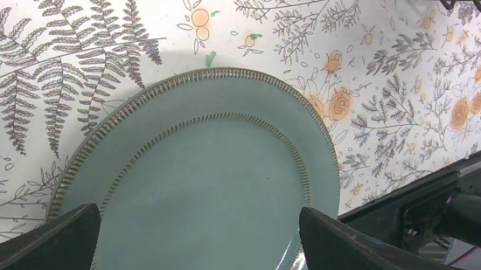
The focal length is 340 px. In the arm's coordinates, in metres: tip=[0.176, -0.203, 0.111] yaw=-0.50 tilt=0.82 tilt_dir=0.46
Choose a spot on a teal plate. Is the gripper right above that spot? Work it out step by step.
Teal plate: at (201, 172)
Spot straight below the gripper: (142, 181)
Offset right in the picture: about 0.042 m
Offset up in the picture: about 0.001 m
Picture right, in the arm's axes = (cos(yaw), sin(yaw)) = (cos(-0.50), sin(-0.50)) = (0.878, -0.479)
Picture up, in the arm's axes = (-sin(yaw), cos(yaw)) = (0.479, 0.878)
Move = offset right * picture right + offset up * picture up = 0.042 * (0.878, -0.479) + 0.001 * (0.479, 0.878) = (0.037, -0.019) m
Goal = tip + move = (0.176, -0.203) + (0.037, -0.019) = (0.213, -0.222) m
Distance to move = sqrt(0.037^2 + (-0.019)^2) = 0.042 m
Lined up (within 0.02 m)? 0.042 >= 0.02, so no
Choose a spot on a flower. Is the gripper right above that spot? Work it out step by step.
Flower: at (459, 113)
Spot straight below the gripper: (142, 181)
Offset right in the picture: about 0.419 m
Offset up in the picture: about 0.030 m
Picture right, in the arm's axes = (cos(yaw), sin(yaw)) = (cos(-0.50), sin(-0.50)) = (0.878, -0.479)
Picture up, in the arm's axes = (-sin(yaw), cos(yaw)) = (0.479, 0.878)
Move = offset right * picture right + offset up * picture up = 0.419 * (0.878, -0.479) + 0.030 * (0.479, 0.878) = (0.382, -0.174) m
Goal = tip + move = (0.176, -0.203) + (0.382, -0.174) = (0.558, -0.377) m
Distance to move = sqrt(0.382^2 + (-0.174)^2) = 0.420 m
Lined up (within 0.02 m)? 0.420 >= 0.02, so no
